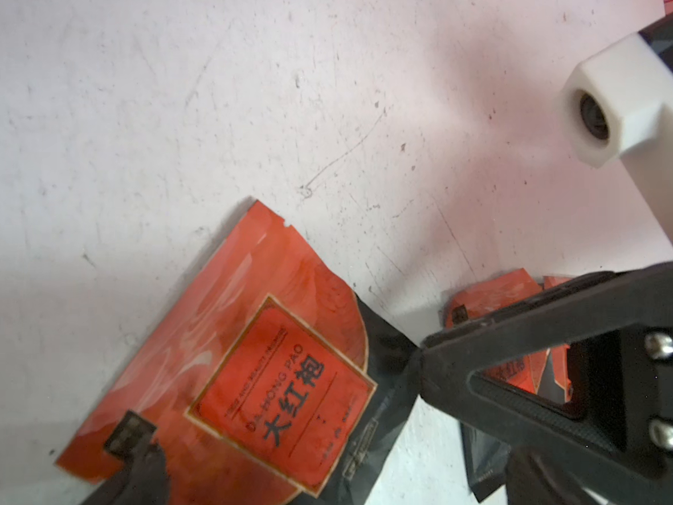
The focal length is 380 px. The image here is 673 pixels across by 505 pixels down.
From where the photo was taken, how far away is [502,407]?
116 mm

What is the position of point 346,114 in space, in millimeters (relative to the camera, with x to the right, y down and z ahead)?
(4, -49, 144)

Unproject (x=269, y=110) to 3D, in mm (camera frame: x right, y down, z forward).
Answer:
(-22, -44, 125)

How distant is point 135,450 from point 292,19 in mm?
132

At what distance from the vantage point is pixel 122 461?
9.2 centimetres

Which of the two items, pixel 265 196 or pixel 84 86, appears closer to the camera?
pixel 84 86

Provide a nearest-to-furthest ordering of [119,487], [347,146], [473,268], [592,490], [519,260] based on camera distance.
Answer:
1. [119,487]
2. [592,490]
3. [347,146]
4. [473,268]
5. [519,260]

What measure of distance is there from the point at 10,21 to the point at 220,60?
0.160 ft

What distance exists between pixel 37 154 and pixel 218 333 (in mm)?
59

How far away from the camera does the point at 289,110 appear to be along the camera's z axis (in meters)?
0.13

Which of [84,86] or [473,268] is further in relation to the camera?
[473,268]

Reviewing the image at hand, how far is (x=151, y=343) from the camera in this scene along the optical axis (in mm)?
99

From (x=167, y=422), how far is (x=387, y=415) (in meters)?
0.08

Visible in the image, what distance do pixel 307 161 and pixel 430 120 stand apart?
73mm

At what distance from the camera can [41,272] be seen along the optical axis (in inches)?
3.41

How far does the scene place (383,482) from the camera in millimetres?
145

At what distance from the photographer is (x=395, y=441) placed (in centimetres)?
14.7

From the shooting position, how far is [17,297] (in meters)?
0.08

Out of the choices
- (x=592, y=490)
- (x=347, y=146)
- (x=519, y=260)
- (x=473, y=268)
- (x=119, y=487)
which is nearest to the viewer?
(x=119, y=487)

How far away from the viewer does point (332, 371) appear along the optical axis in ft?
0.41

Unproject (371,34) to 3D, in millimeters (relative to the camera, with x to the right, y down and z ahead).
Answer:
(14, -83, 155)

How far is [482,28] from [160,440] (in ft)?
0.76
